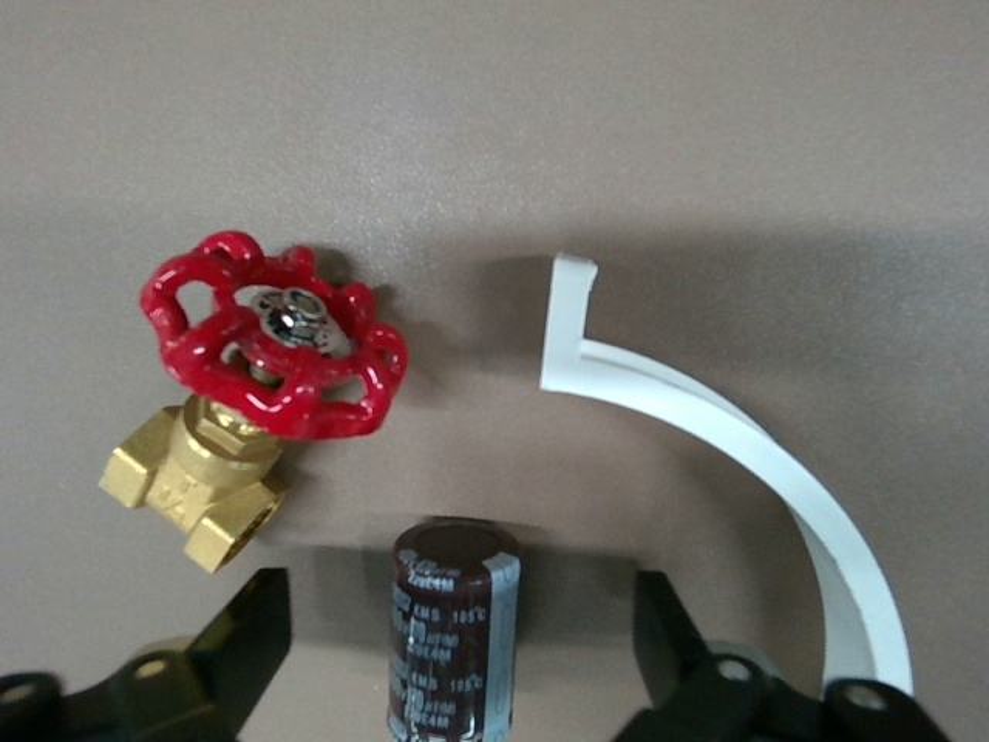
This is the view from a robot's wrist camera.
### What's the distance from the claw tips to the red handwheel @ (271,333)?
I estimate 9.4 centimeters.

### How far are you from the dark electrolytic capacitor @ (453,626)? Measure from the fingertips.
Estimated at 4.0 centimeters.

